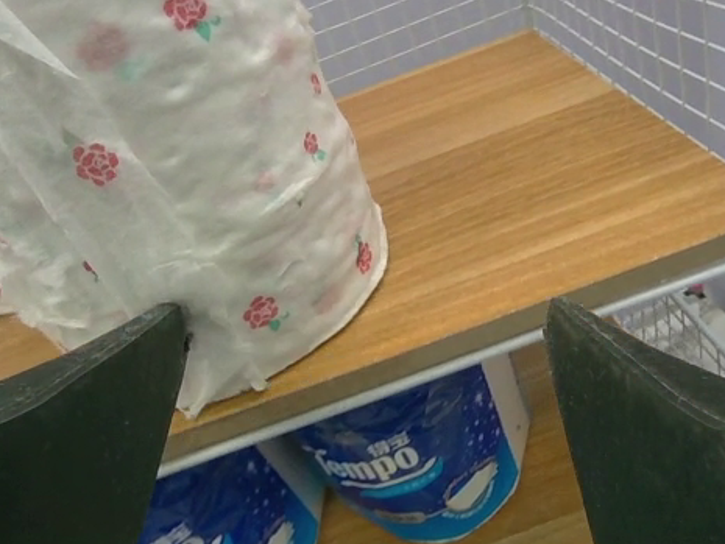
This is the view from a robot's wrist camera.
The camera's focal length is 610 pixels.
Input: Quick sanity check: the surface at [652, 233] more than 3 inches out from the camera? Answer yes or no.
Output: Yes.
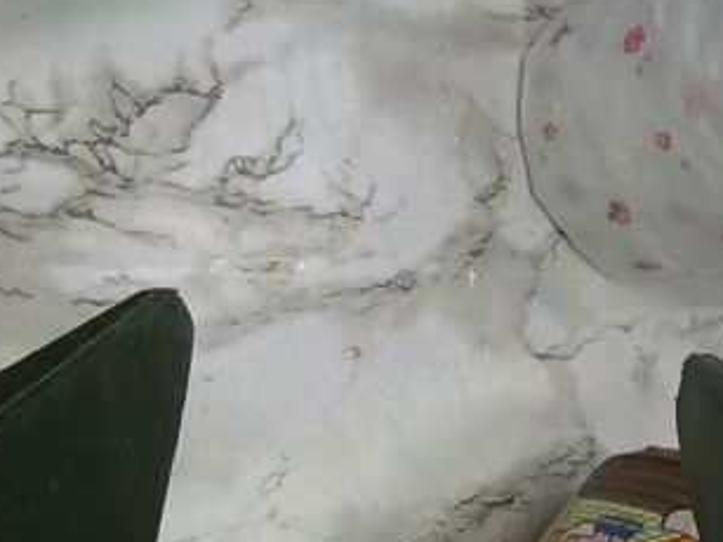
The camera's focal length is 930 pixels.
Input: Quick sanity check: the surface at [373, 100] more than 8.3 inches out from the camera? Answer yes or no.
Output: Yes.
